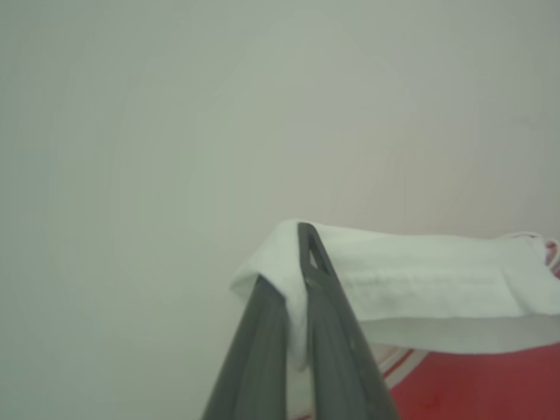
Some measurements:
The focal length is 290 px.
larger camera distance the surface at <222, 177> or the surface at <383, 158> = The surface at <383, 158>.
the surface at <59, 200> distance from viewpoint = 22.4cm.
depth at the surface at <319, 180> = 28.1cm.
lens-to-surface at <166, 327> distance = 24.2cm.
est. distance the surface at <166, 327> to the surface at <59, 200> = 13.5cm.
